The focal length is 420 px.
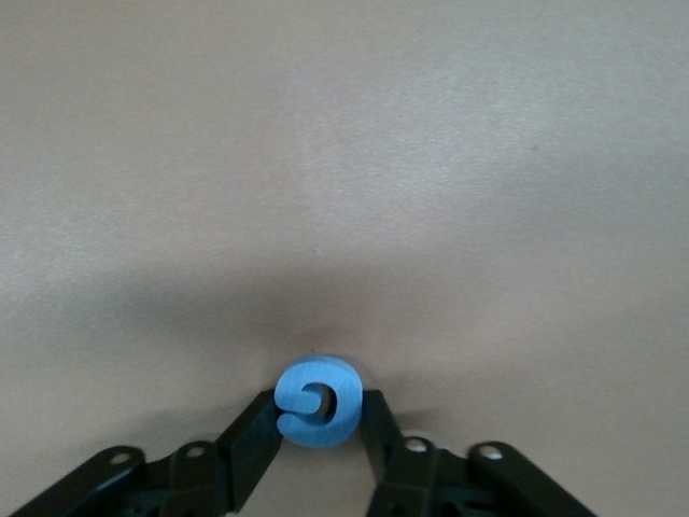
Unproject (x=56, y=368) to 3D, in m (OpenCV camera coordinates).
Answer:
(-0.108, 0.040, 0.153)

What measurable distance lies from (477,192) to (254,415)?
10.8 centimetres

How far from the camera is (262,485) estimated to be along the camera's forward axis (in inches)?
6.18

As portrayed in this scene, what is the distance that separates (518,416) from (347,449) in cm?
6.5

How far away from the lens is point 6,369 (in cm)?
15.3

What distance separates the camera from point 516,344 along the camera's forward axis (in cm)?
15.2

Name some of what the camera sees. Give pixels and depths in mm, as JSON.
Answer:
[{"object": "blue letter", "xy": [318, 402], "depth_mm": 144}]

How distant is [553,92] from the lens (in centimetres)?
14.5

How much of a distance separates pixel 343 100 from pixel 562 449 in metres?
0.15

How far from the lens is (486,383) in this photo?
0.15m

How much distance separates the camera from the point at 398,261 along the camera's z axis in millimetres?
150

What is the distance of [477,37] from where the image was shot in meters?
0.14

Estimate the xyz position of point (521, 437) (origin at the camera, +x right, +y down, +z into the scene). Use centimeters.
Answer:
(6.5, 6.7, 15.5)

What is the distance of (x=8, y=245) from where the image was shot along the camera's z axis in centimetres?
15.0

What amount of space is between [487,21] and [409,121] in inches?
1.71
